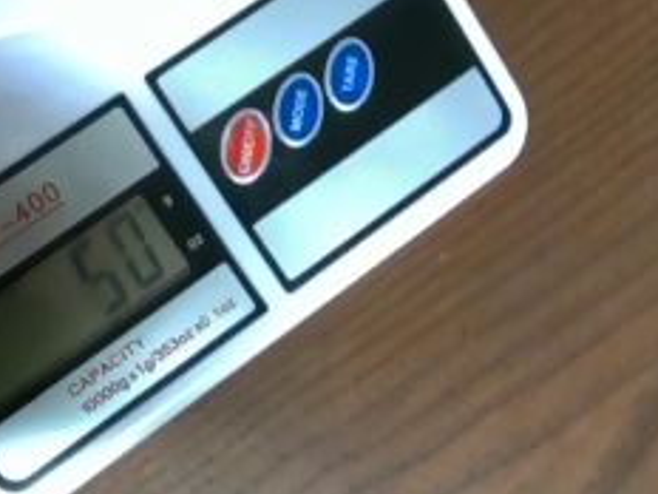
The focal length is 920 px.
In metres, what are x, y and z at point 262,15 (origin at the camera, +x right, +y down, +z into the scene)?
(-0.015, -0.050, 0.206)

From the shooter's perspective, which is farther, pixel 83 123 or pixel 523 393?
pixel 523 393

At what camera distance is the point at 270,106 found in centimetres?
20.6

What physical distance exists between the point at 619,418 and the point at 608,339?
0.020 m

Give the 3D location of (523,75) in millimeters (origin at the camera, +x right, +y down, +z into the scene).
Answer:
(47, -42, 247)

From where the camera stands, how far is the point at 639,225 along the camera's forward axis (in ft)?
0.819

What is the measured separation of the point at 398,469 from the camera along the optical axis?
0.219 meters

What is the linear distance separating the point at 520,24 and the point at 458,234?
0.057 meters

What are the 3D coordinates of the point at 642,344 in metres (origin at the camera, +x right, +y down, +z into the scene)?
(0.077, 0.025, 0.245)

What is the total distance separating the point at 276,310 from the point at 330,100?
0.048 m

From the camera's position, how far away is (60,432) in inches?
7.19

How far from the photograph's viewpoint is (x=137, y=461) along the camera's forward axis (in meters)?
0.200

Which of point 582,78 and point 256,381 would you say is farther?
point 582,78

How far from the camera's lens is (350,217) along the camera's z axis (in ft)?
0.698

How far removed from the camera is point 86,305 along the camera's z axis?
0.187 meters

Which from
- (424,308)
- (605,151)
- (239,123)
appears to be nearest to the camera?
(239,123)

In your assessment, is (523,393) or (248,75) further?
(523,393)

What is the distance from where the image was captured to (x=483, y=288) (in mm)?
234

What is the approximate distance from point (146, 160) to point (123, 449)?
0.202 feet

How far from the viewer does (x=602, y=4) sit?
257mm

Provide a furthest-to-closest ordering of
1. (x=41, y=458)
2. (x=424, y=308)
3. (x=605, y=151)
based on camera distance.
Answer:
1. (x=605, y=151)
2. (x=424, y=308)
3. (x=41, y=458)

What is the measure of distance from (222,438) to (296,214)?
5.3 centimetres

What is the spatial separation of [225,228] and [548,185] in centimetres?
8.8
